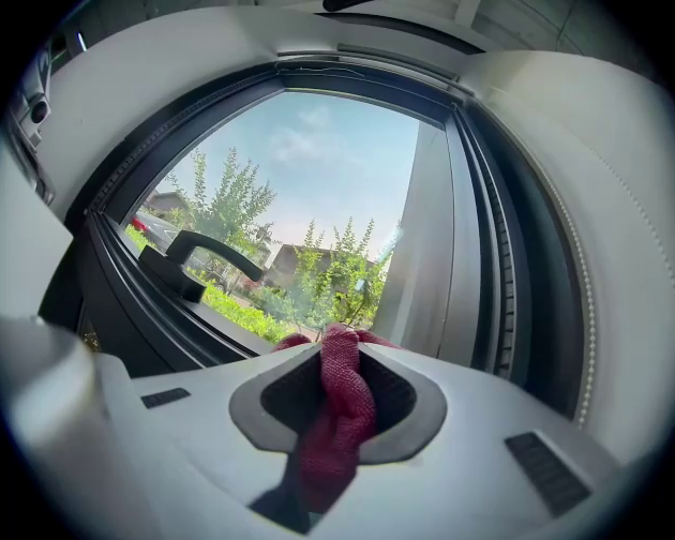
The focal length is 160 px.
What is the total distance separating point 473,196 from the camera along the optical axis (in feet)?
0.59

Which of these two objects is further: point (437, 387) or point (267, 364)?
point (267, 364)

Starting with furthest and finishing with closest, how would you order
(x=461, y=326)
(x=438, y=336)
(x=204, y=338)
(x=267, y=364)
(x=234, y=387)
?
1. (x=438, y=336)
2. (x=461, y=326)
3. (x=204, y=338)
4. (x=267, y=364)
5. (x=234, y=387)

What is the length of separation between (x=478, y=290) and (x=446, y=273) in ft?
0.25

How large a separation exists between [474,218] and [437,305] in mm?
129

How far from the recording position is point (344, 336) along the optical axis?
9.7 centimetres

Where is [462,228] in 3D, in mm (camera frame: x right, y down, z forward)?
(178, -59, 192)

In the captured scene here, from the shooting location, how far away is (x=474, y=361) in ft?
0.35

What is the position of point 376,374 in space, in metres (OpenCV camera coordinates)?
(0.021, 0.056, 0.077)

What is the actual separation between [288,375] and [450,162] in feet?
1.52

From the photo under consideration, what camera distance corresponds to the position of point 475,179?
18.5 centimetres

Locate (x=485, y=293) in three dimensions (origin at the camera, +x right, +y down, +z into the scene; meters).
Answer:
(0.147, 0.024, 0.125)

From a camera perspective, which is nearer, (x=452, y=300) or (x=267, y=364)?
(x=267, y=364)

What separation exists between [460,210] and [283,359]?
0.966 ft

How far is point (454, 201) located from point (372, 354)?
29.1 cm

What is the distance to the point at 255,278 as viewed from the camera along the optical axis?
0.14 meters

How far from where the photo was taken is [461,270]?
171mm

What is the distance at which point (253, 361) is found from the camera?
2.82 inches

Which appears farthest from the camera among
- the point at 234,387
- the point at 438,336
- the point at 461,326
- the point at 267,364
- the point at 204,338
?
the point at 438,336

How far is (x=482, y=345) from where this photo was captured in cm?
10.7

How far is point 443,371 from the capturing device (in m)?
0.06

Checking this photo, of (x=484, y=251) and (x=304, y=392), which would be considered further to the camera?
(x=484, y=251)

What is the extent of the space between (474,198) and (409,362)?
0.788 ft
